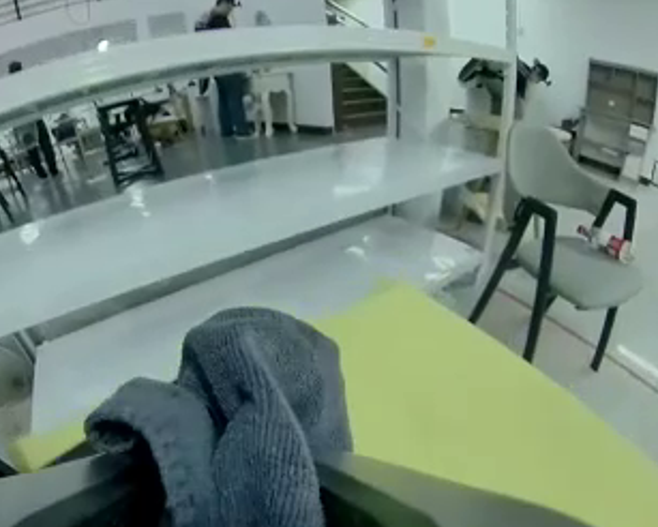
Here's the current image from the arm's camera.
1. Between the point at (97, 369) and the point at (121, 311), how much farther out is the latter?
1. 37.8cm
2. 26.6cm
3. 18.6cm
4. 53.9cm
2
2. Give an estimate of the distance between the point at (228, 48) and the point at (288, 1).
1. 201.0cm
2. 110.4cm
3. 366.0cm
3
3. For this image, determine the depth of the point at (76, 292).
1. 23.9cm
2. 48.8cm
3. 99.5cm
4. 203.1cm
2
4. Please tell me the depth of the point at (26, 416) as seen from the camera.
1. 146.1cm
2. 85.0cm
2
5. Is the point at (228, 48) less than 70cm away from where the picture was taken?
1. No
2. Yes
2
